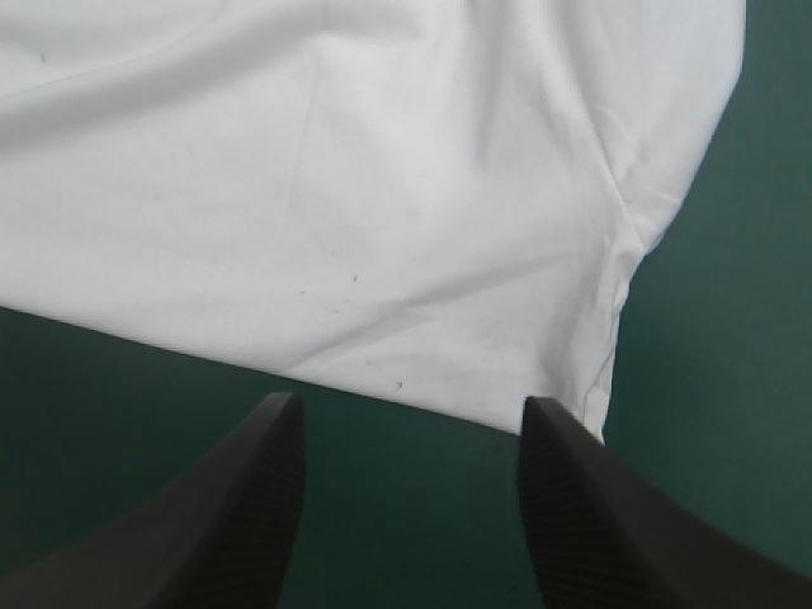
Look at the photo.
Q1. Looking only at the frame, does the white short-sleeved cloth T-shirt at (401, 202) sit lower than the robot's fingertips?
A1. no

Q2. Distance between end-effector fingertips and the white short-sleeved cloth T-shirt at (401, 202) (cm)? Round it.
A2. 16

